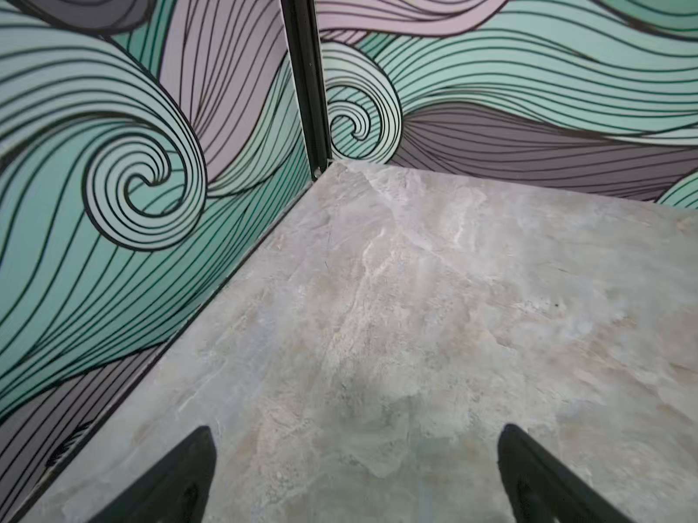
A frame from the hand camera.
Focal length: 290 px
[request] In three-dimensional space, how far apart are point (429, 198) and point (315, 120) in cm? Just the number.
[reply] 20.7
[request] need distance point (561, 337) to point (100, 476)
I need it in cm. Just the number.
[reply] 33.2
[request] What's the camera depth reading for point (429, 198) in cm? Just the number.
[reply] 36.5
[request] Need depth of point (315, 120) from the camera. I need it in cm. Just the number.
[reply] 43.9
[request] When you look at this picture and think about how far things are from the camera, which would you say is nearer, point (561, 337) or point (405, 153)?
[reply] point (561, 337)
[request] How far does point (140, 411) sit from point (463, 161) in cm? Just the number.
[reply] 43.8
